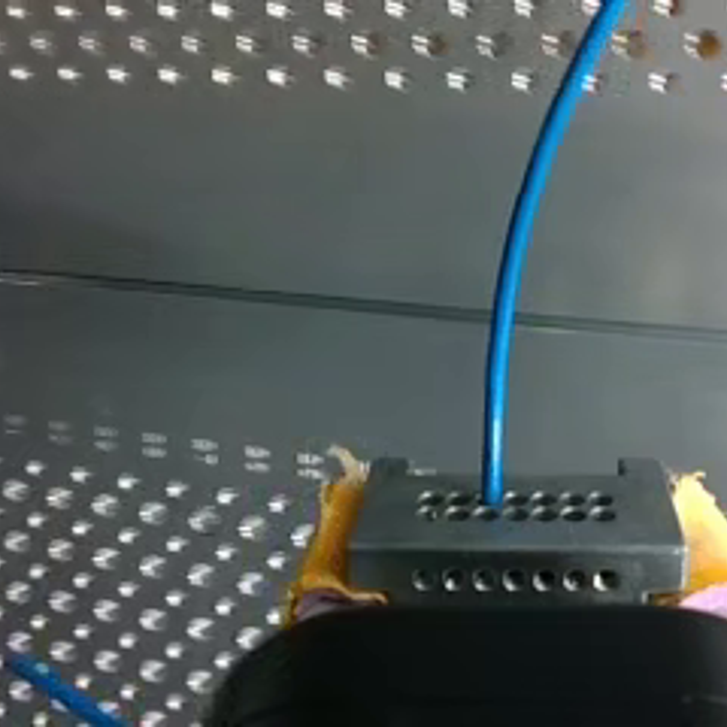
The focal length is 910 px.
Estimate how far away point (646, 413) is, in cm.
27.1
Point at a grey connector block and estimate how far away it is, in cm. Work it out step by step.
Position in the image: (580, 543)
Opposite edges: (355, 533), (680, 533)
Span in pixels = 680 - 355 = 325 px
Actual span ≈ 4.2 cm
Depth = focal length × actual span / span in pixels = 910 × 4.2 / 325 = 11.8 cm
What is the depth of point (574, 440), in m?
0.279
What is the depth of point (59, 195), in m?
0.318
